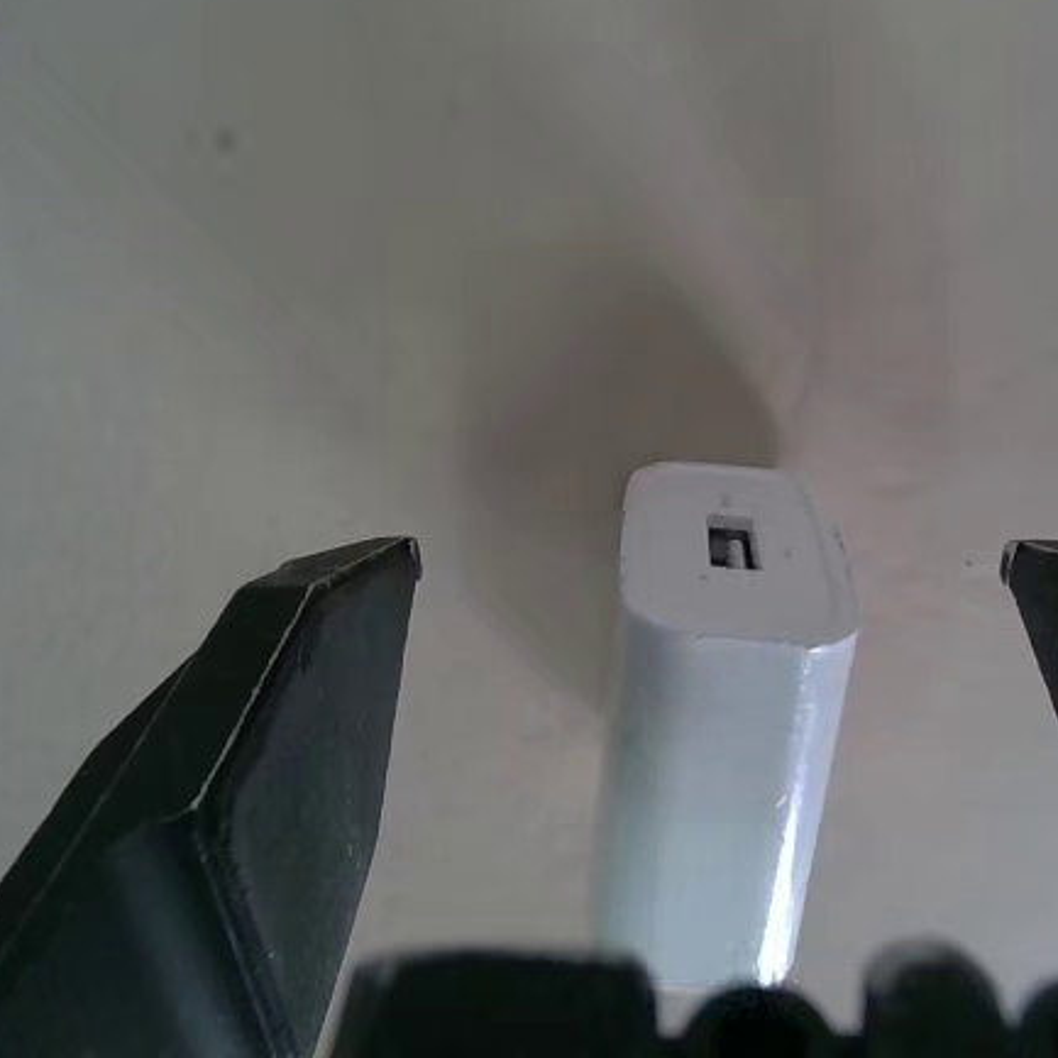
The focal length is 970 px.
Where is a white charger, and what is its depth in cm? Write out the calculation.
Position in the image: (724, 717)
Opposite edges: (613, 721), (837, 739)
Apparent size = sqrt((837 - 613)^2 + (739 - 721)^2) = 225 px
True size: about 2.2 cm
Depth = focal length * true size / apparent size = 970 * 2.2 / 225 = 9.5 cm
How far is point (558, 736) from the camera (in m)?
0.139
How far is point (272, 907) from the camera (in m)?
0.065
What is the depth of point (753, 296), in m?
0.116
